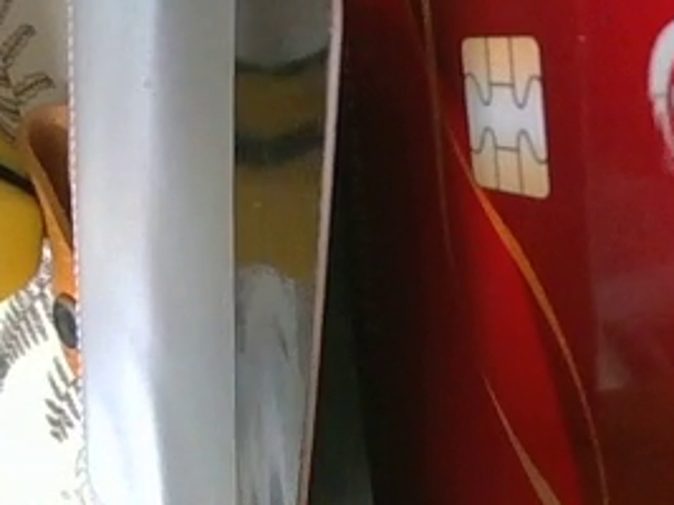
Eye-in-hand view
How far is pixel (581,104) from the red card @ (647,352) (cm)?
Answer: About 1.7 centimeters.
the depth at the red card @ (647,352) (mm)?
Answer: Roughly 67 millimeters from the viewpoint.
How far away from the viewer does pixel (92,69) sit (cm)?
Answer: Its depth is about 12.1 centimeters.
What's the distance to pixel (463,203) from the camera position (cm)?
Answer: That's 8.0 centimeters.
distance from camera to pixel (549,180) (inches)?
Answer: Depth: 2.8 inches.
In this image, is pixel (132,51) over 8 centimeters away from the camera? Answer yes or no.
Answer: Yes.
